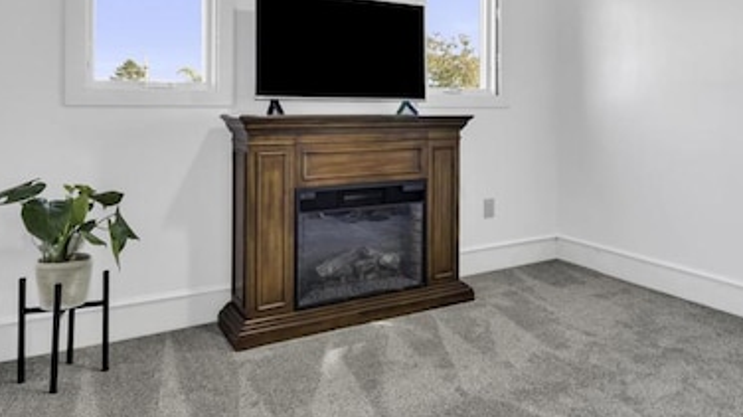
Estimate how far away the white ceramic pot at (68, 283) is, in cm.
252.5
